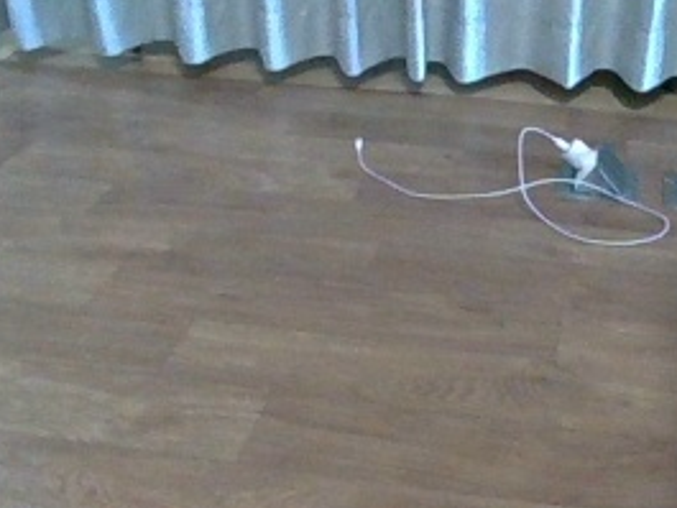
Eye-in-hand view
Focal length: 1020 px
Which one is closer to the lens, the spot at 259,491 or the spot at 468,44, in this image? the spot at 259,491
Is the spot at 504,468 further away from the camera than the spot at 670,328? no
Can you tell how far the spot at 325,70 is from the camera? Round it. 1.9 meters
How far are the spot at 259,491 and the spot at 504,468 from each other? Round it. 0.2 meters
